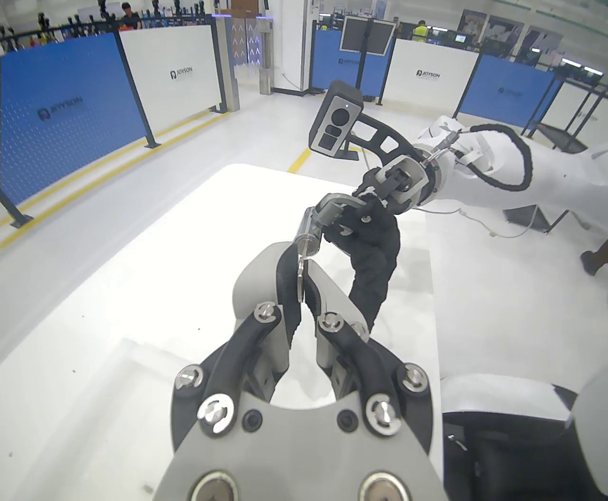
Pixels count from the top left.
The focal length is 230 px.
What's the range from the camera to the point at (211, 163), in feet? 7.2 feet
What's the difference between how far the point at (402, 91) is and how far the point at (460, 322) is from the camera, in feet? 6.8 feet
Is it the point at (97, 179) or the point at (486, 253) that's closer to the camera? The point at (486, 253)
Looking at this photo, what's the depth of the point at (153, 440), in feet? 0.8 feet
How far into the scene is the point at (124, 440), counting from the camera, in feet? 0.8 feet
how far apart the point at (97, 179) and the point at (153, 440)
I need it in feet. 8.5 feet
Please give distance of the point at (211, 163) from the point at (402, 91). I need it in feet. 10.1 feet
